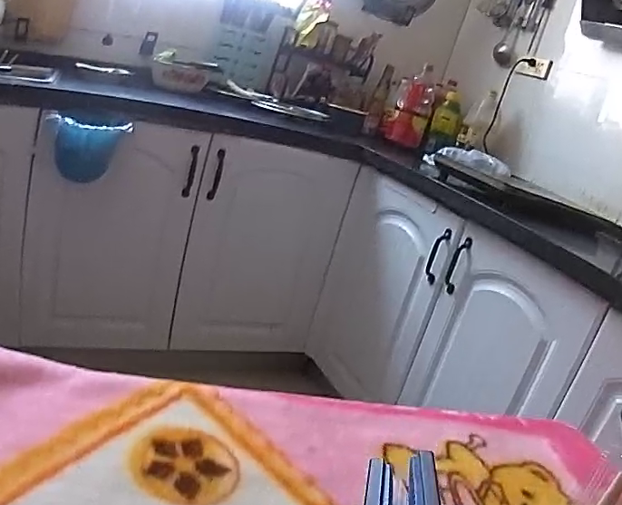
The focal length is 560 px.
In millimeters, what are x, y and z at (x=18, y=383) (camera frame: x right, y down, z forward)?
(-268, 105, 447)

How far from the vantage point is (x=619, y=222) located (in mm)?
1370

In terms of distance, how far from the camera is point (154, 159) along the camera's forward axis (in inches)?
49.45

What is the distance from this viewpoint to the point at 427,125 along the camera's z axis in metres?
1.789

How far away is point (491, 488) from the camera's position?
48.0 cm

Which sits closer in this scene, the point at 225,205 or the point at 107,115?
the point at 107,115

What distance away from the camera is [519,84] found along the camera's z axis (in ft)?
5.754

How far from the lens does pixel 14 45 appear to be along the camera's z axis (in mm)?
1425

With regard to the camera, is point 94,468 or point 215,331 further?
point 215,331

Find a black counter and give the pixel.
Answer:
(574, 222)

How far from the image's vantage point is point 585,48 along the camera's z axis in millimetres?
1536

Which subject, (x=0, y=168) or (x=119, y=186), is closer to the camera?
(x=0, y=168)

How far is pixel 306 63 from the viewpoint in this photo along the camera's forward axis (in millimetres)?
1792

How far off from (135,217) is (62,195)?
0.189 metres

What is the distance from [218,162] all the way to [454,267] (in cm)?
60.9

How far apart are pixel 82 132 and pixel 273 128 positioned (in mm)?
477

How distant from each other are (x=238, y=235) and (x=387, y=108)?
764 millimetres

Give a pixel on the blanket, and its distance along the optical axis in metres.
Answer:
(29, 494), 0.335 metres

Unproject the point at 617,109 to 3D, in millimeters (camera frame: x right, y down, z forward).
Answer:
(858, -449, 1413)
